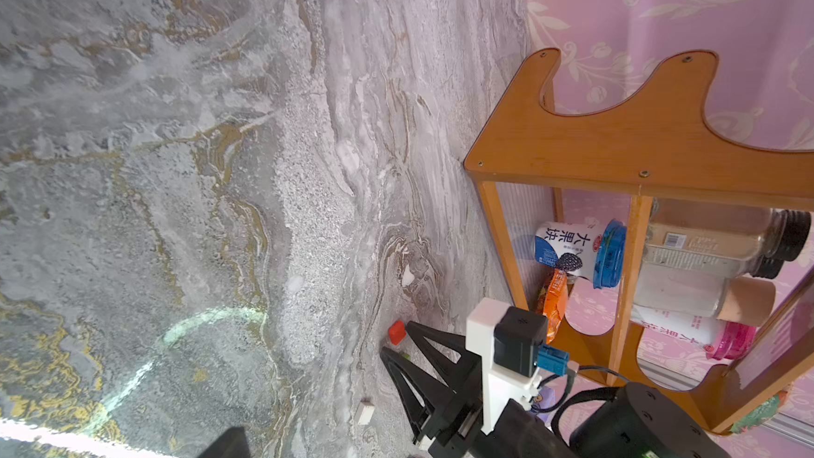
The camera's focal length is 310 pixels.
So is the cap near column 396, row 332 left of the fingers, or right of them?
Right

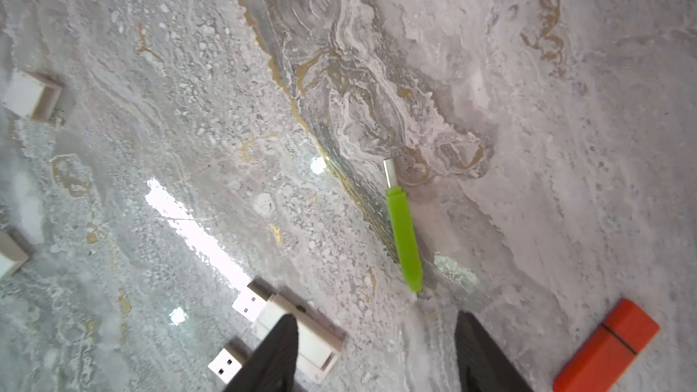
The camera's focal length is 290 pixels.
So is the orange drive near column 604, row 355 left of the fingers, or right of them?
Right

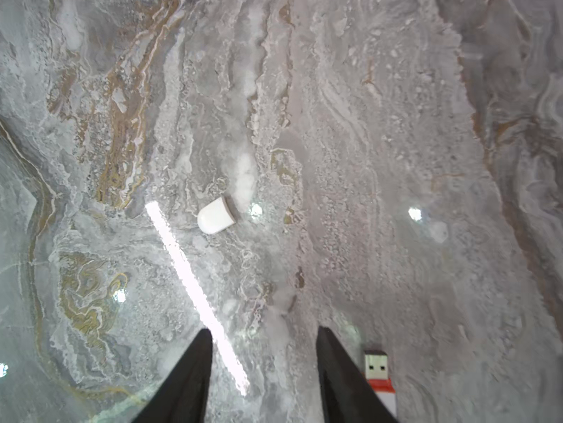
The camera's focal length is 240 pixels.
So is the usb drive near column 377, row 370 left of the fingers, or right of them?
Right

